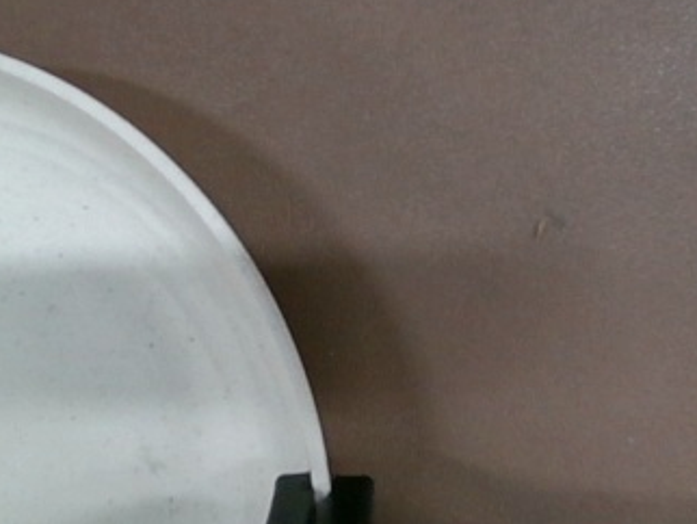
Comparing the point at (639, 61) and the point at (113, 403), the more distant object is the point at (113, 403).
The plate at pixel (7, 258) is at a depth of 7.2 in.
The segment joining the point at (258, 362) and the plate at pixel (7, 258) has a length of 2.4 in.
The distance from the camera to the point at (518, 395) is 6.6 in.
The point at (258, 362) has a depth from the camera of 6.8 in.
